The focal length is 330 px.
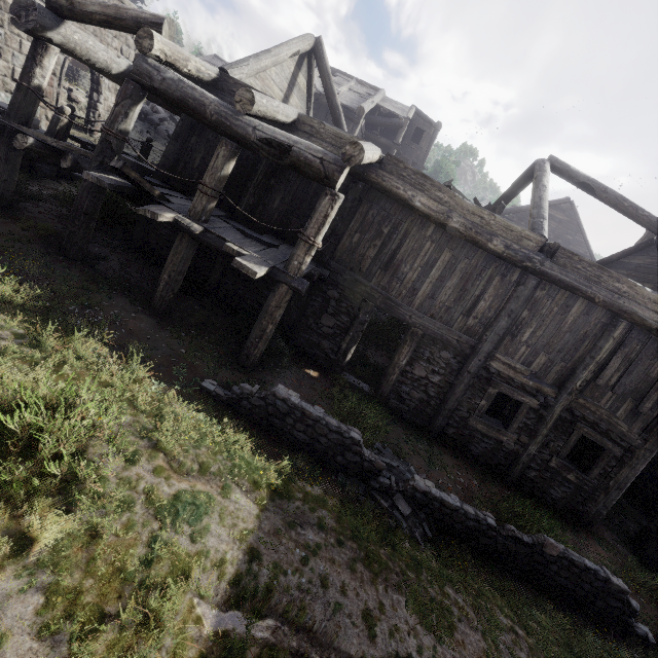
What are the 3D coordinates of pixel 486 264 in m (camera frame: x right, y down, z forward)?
(3.91, -1.59, 8.15)

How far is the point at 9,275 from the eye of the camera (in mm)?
5961

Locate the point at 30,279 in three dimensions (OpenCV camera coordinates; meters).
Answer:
(-5.59, -0.93, 6.15)

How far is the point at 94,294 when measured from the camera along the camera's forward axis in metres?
6.77

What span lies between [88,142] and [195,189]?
373cm

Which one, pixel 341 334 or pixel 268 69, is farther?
pixel 268 69

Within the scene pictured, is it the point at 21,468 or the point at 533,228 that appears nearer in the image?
the point at 21,468

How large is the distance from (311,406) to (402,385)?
13.1ft

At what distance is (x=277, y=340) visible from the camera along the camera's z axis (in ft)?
27.7

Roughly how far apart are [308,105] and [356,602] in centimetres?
1634

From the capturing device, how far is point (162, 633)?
116 inches

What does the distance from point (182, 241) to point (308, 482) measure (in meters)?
5.35

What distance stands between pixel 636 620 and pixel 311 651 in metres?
7.87

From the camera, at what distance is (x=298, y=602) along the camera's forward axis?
12.3ft

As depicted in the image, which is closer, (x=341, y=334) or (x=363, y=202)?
(x=363, y=202)

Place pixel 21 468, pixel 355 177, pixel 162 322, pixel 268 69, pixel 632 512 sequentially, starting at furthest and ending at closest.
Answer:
pixel 632 512
pixel 268 69
pixel 355 177
pixel 162 322
pixel 21 468

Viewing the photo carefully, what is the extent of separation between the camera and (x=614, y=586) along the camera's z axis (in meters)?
5.97

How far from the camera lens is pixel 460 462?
8.82 metres

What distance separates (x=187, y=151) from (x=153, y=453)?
779cm

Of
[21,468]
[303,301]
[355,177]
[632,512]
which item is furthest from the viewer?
[632,512]

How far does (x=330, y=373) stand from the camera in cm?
931

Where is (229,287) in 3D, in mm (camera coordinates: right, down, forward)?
(-2806, -1178, 9305)

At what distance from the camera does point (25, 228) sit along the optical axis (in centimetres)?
736
